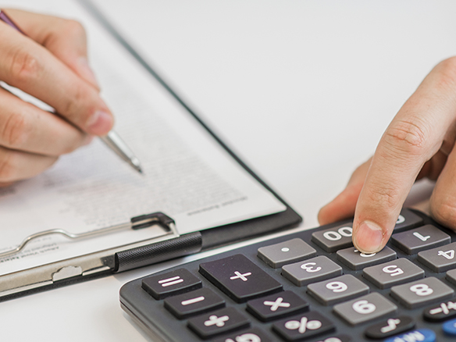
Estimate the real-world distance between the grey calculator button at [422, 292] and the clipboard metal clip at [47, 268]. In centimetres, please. Around 15.3 cm, point to point.
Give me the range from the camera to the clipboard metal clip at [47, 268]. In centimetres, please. The camera is 36.4 cm from the clipboard metal clip at [47, 268].
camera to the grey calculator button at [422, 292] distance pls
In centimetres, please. 33.0 cm or so.
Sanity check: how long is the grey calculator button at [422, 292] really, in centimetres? My estimate is 2.4 cm.
